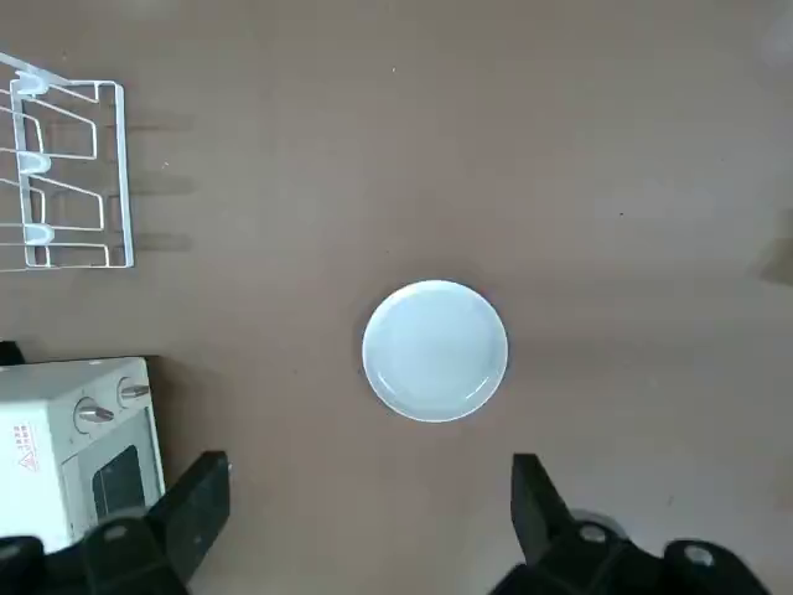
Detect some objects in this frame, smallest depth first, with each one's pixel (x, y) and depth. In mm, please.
white toaster oven: [79, 449]; 481 mm
white wire dish rack: [65, 187]; 609 mm
white plate: [435, 351]; 623 mm

